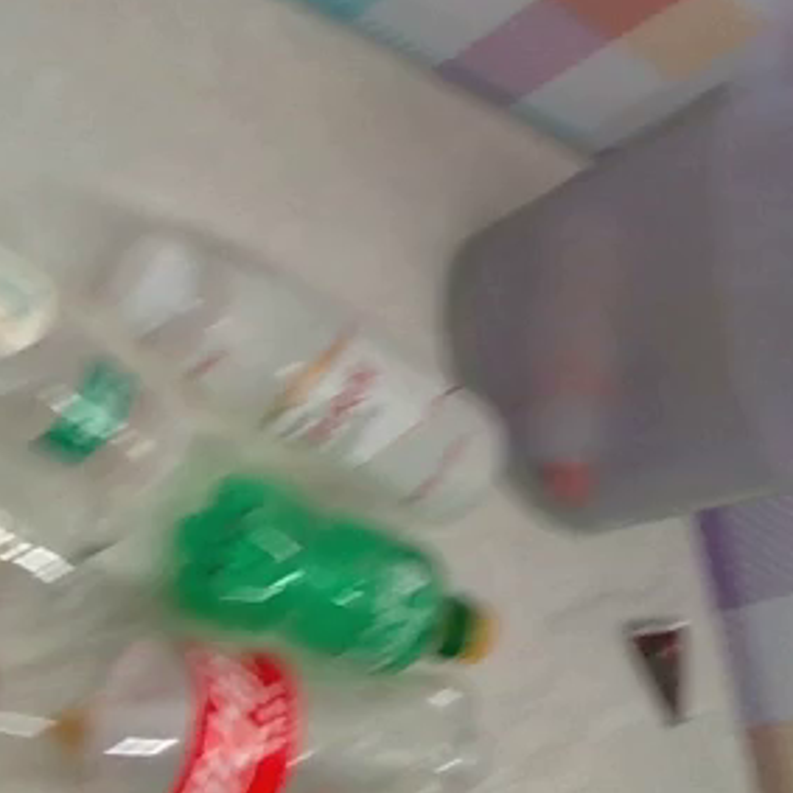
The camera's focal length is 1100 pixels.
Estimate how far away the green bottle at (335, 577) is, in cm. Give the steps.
Real size ≈ 5.4 cm
Endpoints: (314, 651), (352, 519)
Apparent size = √((352 - 314)² + (651 - 519)²) = 137 px
Distance = focal length · real size / apparent size = 1100 · 5.4 / 137 = 43.4 cm
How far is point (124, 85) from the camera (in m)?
0.525
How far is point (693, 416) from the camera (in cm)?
56.2
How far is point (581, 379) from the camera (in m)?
0.593
